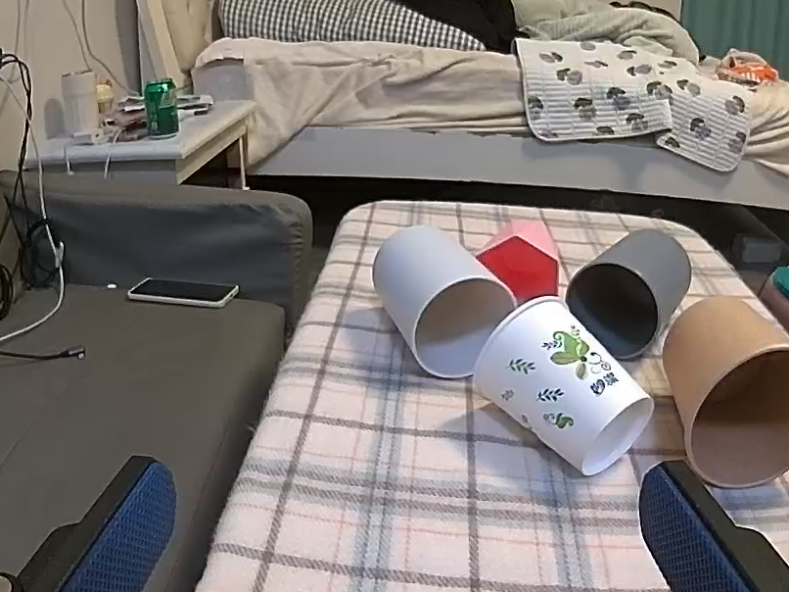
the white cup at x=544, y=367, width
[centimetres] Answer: 5.8 cm
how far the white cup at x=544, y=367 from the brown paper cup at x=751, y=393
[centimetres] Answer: 15.9 cm
